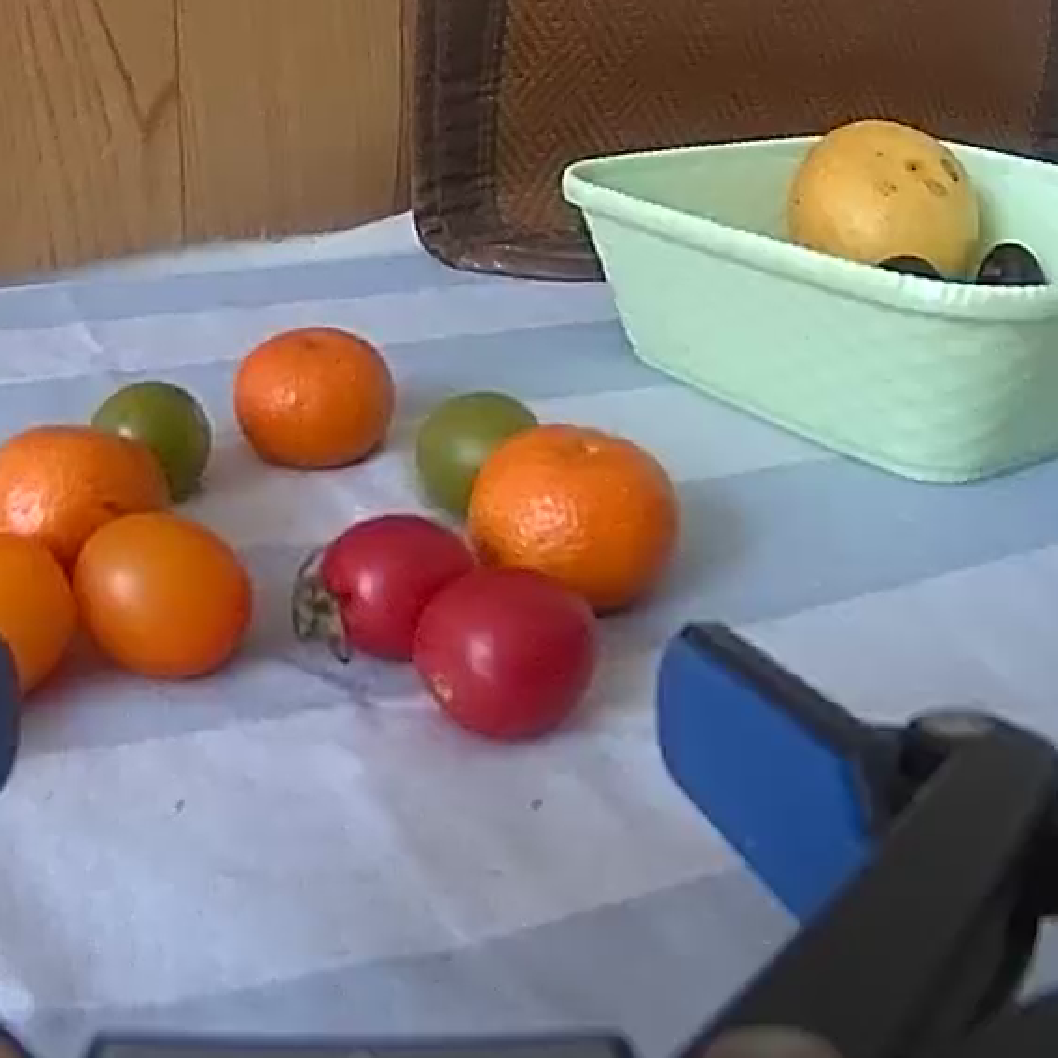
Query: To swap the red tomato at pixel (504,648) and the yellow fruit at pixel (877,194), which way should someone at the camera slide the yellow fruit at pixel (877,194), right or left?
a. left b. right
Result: a
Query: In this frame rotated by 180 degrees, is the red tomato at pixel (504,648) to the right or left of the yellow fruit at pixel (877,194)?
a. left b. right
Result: b
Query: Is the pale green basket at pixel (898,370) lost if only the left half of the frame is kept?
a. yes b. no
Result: a
